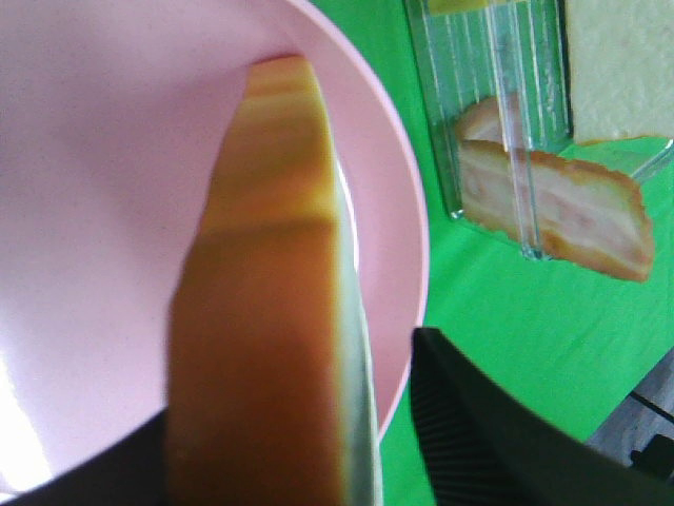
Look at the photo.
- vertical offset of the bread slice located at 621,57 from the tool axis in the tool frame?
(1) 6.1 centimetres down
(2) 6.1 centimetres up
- 2
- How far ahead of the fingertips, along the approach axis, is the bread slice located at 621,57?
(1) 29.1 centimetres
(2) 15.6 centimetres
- 2
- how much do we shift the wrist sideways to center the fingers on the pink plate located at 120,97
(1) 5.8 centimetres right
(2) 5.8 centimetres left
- 2
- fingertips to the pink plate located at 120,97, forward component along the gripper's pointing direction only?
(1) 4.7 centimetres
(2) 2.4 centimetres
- 1
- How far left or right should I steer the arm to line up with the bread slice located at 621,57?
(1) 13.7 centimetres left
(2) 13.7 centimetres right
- 2
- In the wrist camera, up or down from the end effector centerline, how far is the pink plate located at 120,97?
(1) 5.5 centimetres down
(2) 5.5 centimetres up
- 2
